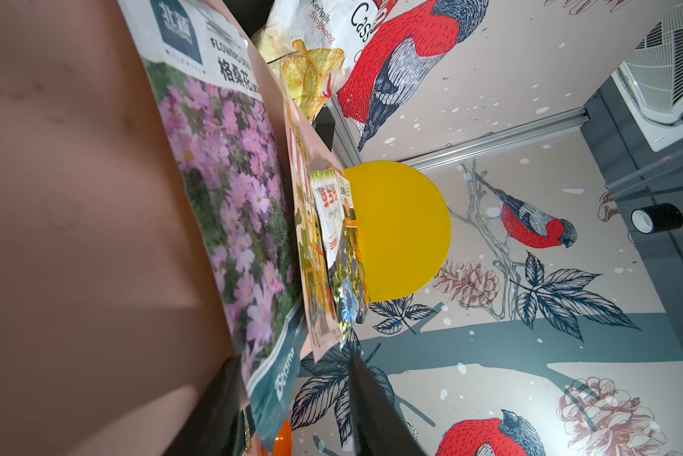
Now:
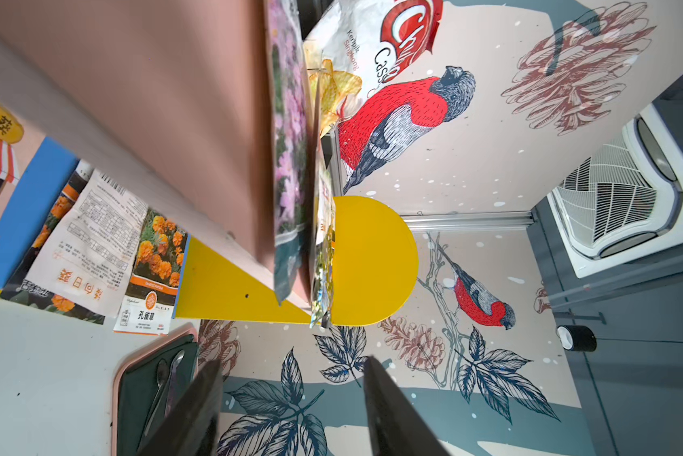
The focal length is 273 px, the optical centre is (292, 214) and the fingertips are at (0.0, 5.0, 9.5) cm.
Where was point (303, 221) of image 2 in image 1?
[294, 302]
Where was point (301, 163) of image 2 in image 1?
[278, 239]
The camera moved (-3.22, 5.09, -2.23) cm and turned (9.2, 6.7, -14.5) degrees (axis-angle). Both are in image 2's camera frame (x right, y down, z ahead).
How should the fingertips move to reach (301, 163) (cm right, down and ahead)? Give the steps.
Match in image 1: (278, 239)
Lens distortion: small
Without the rotation = (278, 239) rotated by (-9.2, -6.7, 14.5) degrees = (233, 276)
Parallax in y = 276 − 163 = 113 px
Pixels from centre = 276 − 214 = 62 px
Depth = (focal length × move down − pixels from centre × move ahead) / parallax = (273 × 5.09 − 62 × (-2.23)) / 113 = (1389.57 − (-138.26)) / 113 = 1527.83 / 113 = 13.5 cm
Right of the camera ≈ 0.4 cm
Down from the camera ≈ -2.3 cm
From the fingertips = (right, down, depth) − fingertips = (0.4, -2.3, 13.5) − (0.0, 5.0, 9.5) = (0.4, -7.3, 4.0) cm
Would closing now pinch that exact spot? no
